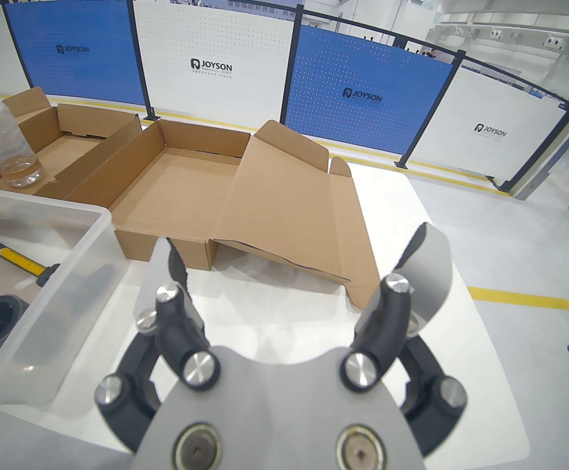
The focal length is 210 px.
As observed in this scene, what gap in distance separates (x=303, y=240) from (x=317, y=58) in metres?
2.196

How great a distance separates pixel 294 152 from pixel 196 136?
0.760ft

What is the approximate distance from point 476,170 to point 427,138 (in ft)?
2.563

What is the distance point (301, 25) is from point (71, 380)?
7.940 feet

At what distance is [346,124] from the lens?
225.1 centimetres

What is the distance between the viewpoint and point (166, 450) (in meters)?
0.044

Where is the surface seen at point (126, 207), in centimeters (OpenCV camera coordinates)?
(-27.4, -3.3, 36.2)

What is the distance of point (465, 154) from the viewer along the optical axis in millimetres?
2258

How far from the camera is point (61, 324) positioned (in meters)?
0.182

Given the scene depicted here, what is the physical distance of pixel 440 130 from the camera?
2.125 m

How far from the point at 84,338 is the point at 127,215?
0.648ft

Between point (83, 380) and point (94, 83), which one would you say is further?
point (94, 83)

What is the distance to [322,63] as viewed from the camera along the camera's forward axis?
1.891 metres

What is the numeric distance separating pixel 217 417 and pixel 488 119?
3.023 meters

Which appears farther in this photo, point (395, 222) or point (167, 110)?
point (167, 110)

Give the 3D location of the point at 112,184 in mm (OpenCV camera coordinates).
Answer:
(-298, -73, 356)

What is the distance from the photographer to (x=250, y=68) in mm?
1969

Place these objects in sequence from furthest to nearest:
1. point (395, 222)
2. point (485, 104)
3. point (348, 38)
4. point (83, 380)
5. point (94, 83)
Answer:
point (94, 83)
point (485, 104)
point (348, 38)
point (395, 222)
point (83, 380)

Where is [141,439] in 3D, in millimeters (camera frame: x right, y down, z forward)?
(-39, 59, 53)

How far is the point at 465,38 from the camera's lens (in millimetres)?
2218

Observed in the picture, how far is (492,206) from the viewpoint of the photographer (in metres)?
2.029

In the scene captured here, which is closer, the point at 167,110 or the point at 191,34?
the point at 191,34

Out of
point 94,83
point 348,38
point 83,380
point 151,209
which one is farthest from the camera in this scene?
point 94,83
